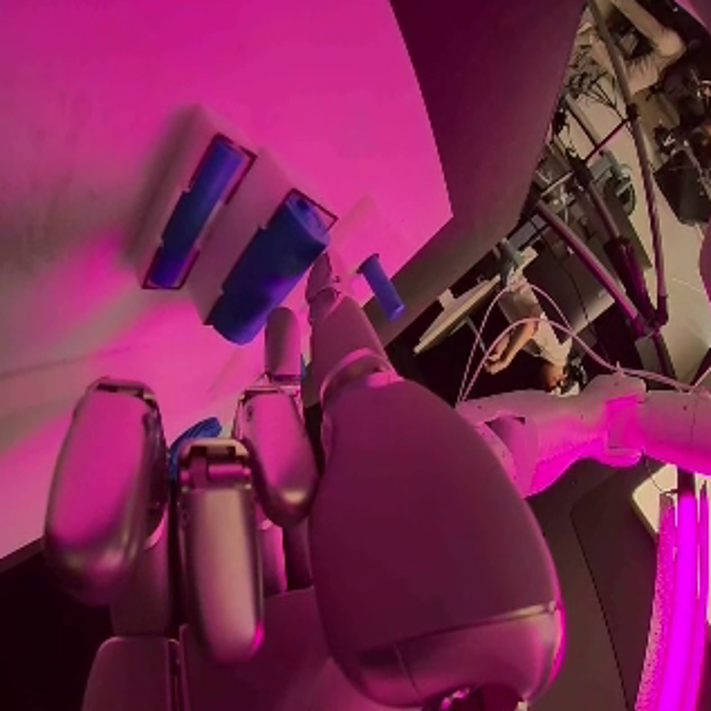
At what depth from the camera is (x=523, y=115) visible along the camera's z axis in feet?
0.728

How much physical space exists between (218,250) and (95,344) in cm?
6.9

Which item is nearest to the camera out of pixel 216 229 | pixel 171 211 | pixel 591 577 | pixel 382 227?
pixel 171 211

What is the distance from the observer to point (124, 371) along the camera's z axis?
134mm

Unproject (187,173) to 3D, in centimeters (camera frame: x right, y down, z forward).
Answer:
(-5.1, -4.7, 8.0)

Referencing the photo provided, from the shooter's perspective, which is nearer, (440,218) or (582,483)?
(440,218)

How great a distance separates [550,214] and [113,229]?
0.724 m

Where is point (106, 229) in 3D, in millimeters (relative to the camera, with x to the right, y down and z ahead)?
(-82, -37, 78)

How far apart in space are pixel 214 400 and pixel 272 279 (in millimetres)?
175

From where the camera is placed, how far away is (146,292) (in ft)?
0.372

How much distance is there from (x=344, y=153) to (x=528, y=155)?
0.985 ft

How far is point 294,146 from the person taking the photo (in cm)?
11.4

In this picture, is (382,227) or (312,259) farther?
(382,227)

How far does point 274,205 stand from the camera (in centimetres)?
10.7

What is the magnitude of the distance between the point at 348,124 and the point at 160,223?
8.6 cm

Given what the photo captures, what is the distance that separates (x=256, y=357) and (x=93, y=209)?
18.7cm

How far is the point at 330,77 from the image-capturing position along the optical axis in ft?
0.322

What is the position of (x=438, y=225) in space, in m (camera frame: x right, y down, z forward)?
(0.089, -0.113, 0.310)

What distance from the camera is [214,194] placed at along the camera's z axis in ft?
0.296

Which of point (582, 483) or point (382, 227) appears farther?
point (582, 483)

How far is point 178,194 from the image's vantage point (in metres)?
0.082

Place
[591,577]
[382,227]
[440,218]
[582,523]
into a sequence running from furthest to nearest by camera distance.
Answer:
[582,523] → [591,577] → [440,218] → [382,227]

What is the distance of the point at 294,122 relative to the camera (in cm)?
10.5
